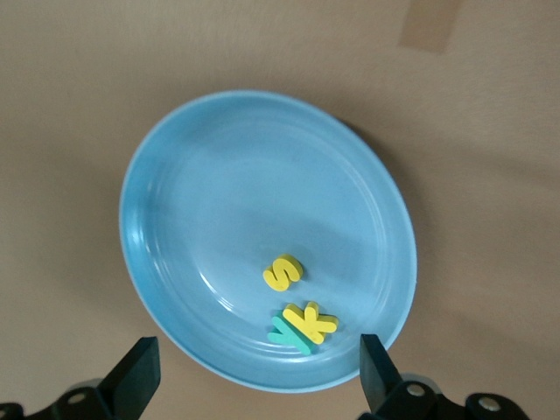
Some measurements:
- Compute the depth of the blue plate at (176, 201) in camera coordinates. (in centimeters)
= 23.6
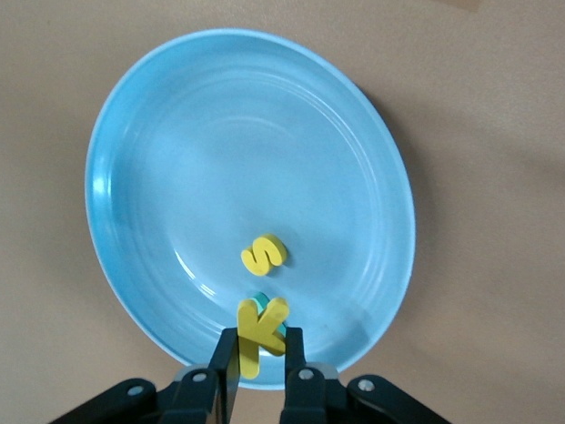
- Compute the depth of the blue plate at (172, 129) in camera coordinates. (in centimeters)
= 20.7
